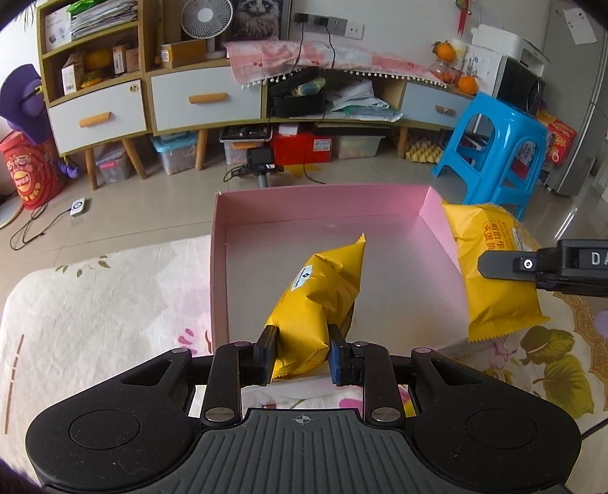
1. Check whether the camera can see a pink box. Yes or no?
yes
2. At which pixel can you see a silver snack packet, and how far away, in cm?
I don't see any silver snack packet in this image.
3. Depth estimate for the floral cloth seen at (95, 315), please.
20.4 centimetres
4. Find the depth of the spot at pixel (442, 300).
25.0 centimetres
